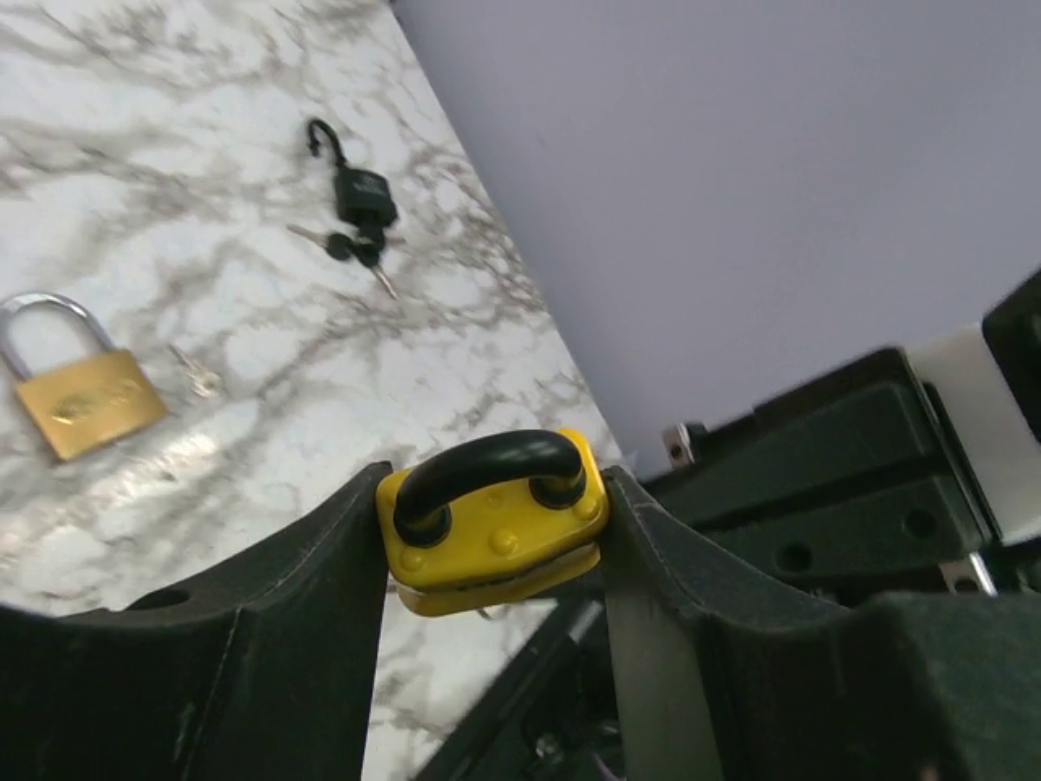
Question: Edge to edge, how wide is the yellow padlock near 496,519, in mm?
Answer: 42 mm

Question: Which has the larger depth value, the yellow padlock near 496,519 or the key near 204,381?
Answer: the key

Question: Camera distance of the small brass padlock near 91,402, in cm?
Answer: 37.7 cm

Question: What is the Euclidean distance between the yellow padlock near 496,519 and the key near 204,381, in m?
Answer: 0.404 m

